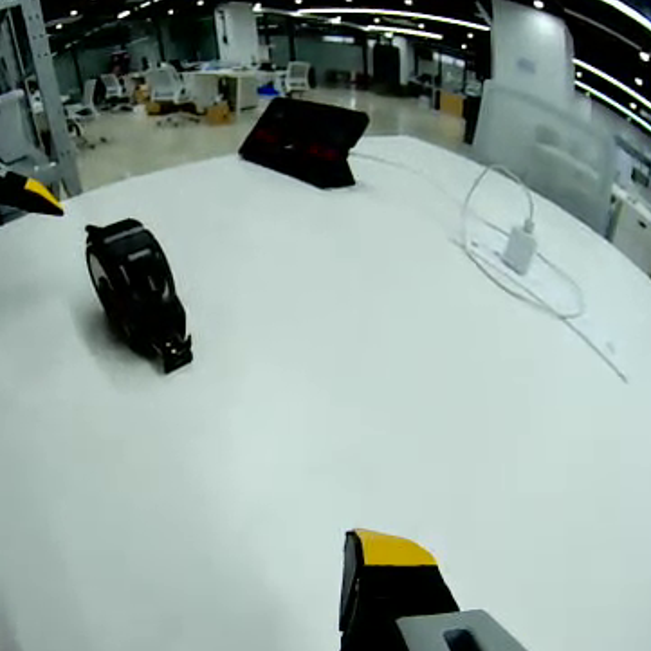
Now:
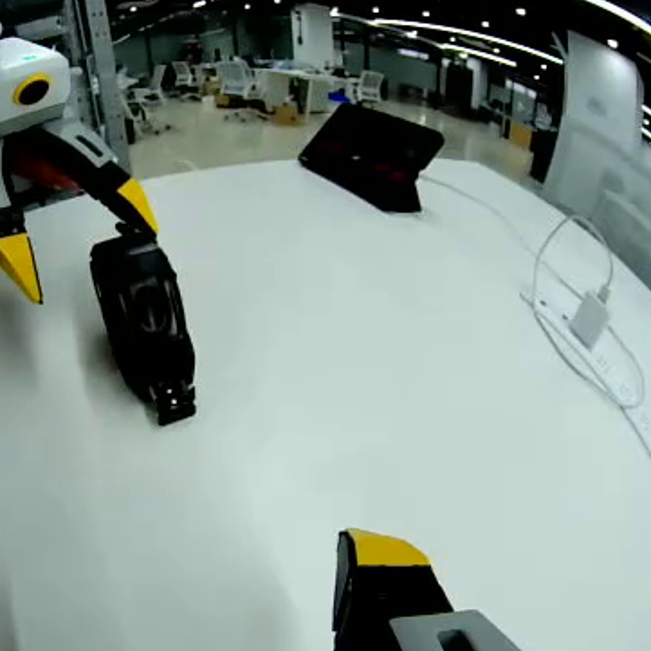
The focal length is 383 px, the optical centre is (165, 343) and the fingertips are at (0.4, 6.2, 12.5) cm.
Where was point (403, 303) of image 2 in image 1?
[348, 260]
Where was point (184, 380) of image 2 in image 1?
[179, 333]
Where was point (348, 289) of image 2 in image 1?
[299, 254]
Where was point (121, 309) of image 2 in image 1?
[123, 278]
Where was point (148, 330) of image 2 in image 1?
[142, 297]
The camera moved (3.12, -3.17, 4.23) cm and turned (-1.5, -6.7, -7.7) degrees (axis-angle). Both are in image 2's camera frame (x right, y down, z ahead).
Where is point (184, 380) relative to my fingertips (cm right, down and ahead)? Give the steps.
Same point in image 1: (179, 333)
Lens distortion: small
Corrected for the turn = (179, 333) rotated by (1.5, 6.7, 7.7) degrees = (226, 328)
Shift in y = 328 - 380 = -52 px
Pixels from centre = 328 - 343 = -15 px
Depth = (focal length * move down - pixels from centre * move ahead) / shift = (383 * (-3.17) - (-15) * 4.23) / (-52) = (-1214.11 - (-63.45)) / (-52) = -1150.66 / (-52) = 22.1 cm
Right of the camera = (x - centre x) * depth / focal length = (184 - 165) * 22.1 / 383 = 1.1 cm
Down from the camera = (y - centre y) * depth / focal length = (380 - 343) * 22.1 / 383 = 2.1 cm
Offset = (right, down, depth) - fingertips = (1.1, 2.1, 22.1) - (0.4, 6.2, 12.5) = (0.7, -4.1, 9.6) cm
Between the fingers? no
